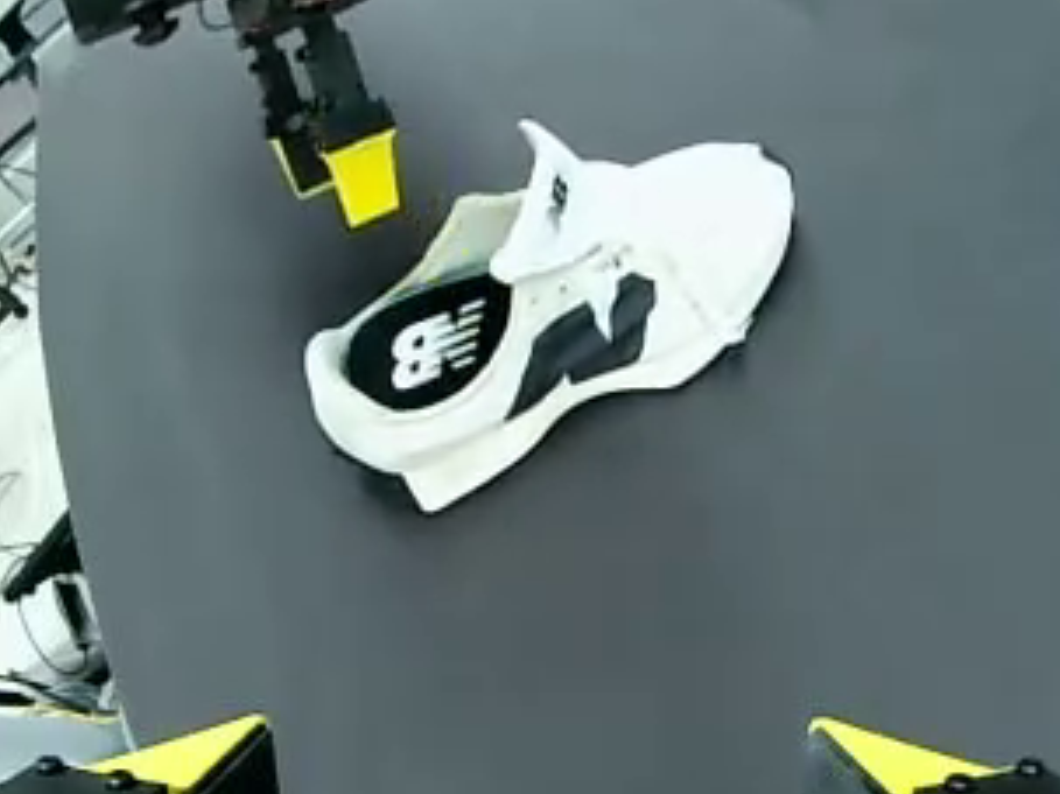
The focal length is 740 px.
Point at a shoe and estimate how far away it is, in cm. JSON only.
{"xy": [561, 306], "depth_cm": 34.2}
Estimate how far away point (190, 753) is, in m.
0.09
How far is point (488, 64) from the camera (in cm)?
51.0
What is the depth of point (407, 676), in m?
0.39
